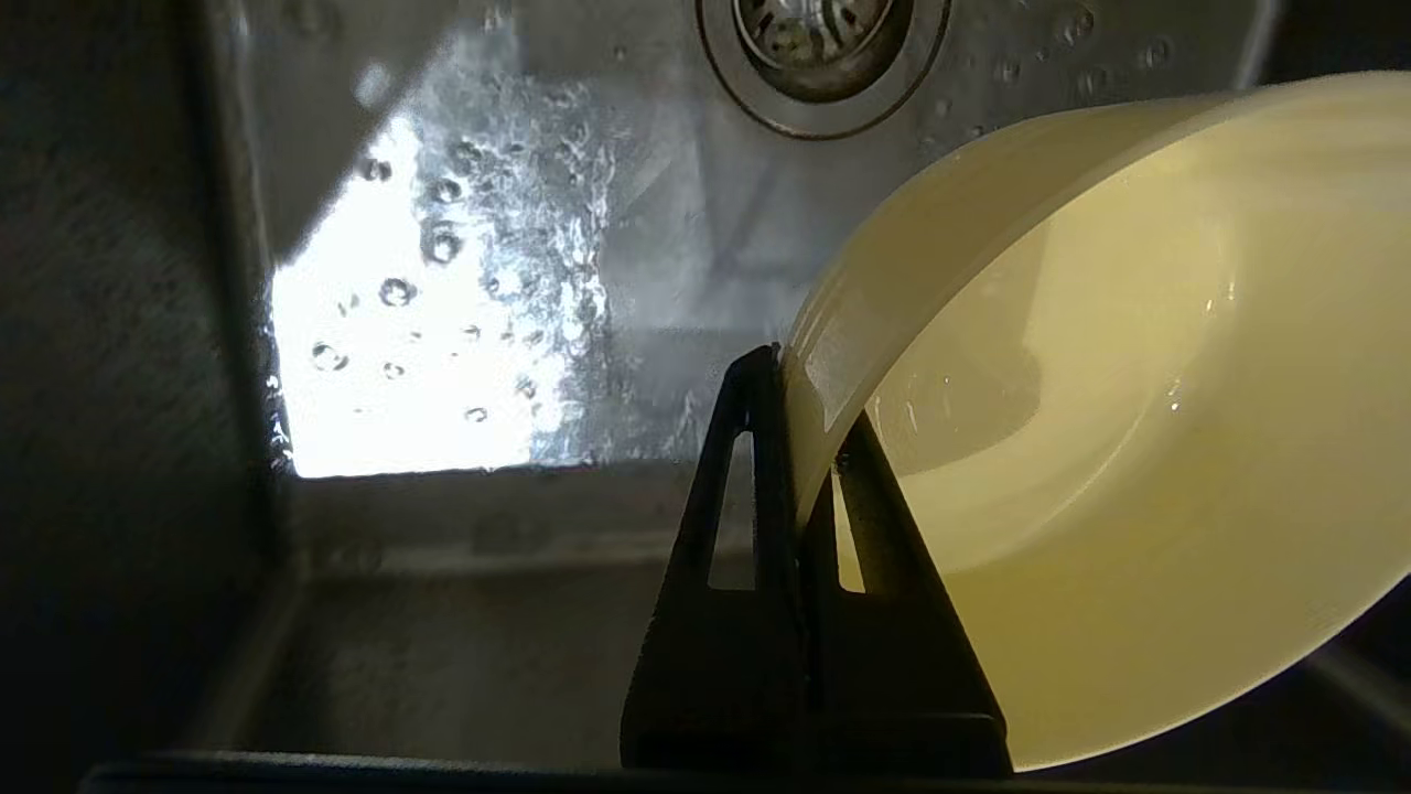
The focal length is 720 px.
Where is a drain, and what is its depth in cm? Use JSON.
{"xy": [820, 62], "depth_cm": 31.9}
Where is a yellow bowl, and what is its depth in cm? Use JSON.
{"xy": [1105, 318], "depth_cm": 15.6}
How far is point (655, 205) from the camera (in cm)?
32.3
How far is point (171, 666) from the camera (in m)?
0.226
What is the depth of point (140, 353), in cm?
21.1
